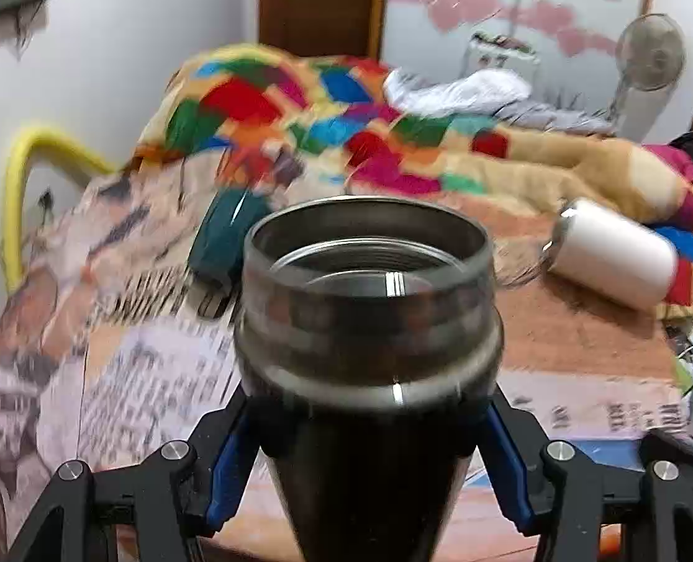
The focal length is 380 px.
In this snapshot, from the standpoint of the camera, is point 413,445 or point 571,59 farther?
point 571,59

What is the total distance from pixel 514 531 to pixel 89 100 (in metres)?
1.681

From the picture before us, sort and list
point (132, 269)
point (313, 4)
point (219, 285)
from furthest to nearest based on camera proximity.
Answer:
point (313, 4), point (132, 269), point (219, 285)

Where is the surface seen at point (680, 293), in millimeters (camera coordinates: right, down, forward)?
(610, 25, 500)

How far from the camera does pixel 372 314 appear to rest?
0.067 meters

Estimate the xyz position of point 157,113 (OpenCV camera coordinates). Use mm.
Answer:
(-453, -394, 763)

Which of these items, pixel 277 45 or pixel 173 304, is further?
pixel 277 45

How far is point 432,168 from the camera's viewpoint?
27.51 inches

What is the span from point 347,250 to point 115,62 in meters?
1.700

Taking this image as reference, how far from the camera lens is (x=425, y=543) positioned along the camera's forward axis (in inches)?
3.87

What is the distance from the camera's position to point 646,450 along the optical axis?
9.1 cm

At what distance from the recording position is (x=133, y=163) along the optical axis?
0.755m

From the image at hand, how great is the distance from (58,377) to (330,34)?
273.3 cm

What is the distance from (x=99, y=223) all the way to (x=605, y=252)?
0.707 metres

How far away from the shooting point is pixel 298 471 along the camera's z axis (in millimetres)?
83

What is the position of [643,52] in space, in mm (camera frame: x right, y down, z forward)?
(1312, -1036, 1081)

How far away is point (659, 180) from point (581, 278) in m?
0.491

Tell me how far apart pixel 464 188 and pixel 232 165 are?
40.9 cm

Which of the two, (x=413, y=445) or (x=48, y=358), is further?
(x=48, y=358)

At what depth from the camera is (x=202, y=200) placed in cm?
60.8

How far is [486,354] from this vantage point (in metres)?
0.078

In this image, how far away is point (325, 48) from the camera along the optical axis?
2.393m

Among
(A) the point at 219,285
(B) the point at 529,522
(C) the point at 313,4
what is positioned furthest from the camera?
(C) the point at 313,4
